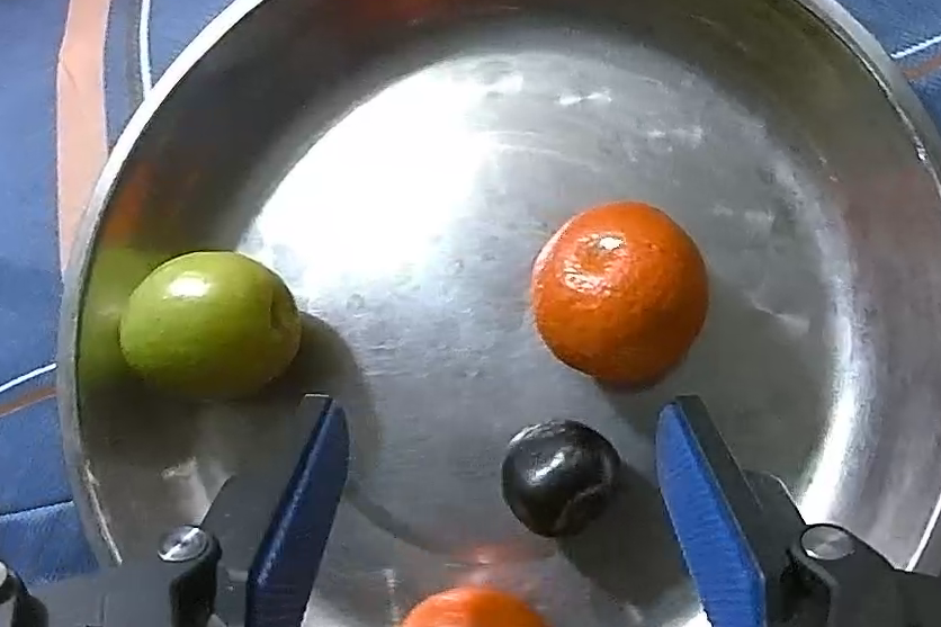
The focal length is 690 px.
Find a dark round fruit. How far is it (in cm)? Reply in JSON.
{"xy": [558, 474], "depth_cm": 14.3}
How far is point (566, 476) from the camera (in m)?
0.142
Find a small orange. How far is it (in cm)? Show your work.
Position in the image: (621, 276)
Edges: (571, 364), (669, 217)
Size in the image = √((669 - 571)² + (364 - 217)²) = 177 px
Actual size ≈ 3.8 cm
Depth = focal length × actual size / size in the image = 690 × 3.8 / 177 = 14.8 cm
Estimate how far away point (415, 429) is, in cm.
17.4
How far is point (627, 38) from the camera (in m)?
0.191
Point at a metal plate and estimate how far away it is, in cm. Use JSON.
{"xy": [453, 78], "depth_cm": 20.4}
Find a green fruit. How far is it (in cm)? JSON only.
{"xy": [215, 322], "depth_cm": 15.8}
